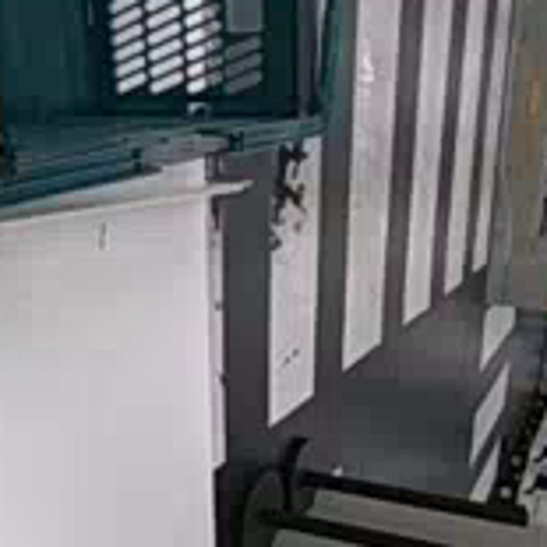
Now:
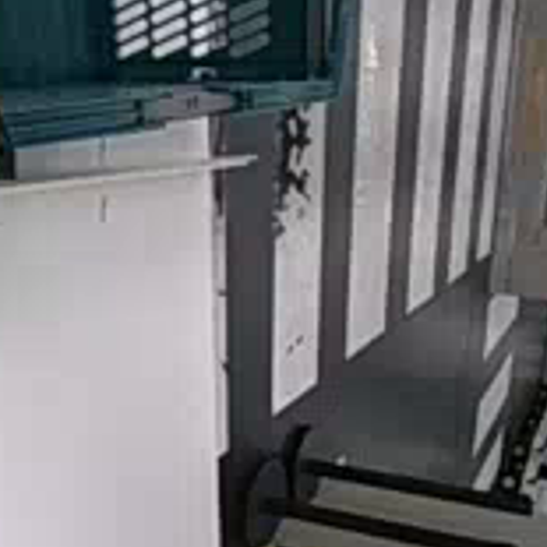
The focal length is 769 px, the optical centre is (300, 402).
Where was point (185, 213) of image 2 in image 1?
[182, 237]
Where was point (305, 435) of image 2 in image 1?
[301, 447]
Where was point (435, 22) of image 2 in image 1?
[431, 38]
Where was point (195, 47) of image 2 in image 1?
[192, 83]
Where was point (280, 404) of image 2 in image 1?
[277, 416]
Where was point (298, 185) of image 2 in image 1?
[294, 199]
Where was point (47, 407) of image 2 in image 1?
[47, 428]
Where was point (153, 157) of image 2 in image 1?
[152, 187]
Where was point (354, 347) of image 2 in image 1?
[350, 360]
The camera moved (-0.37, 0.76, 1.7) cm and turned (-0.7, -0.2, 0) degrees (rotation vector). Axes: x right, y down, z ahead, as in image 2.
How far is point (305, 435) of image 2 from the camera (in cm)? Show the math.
Match in image 1: (301, 447)
Lens distortion: small
Corrected for the turn = (301, 447) rotated by (0.7, 0.2, 0) degrees = (304, 438)
Parallax in y = 438 - 435 = 3 px, too small to triangulate
Estimated depth ≈ 299.0 cm
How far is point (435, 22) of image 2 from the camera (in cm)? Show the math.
Match in image 1: (431, 38)
Lens distortion: small
Corrected for the turn = (431, 38) rotated by (0.7, 0.2, 0) degrees = (435, 26)
Parallax in y = 26 - 22 = 4 px, too small to triangulate
Estimated depth ≈ 375.3 cm
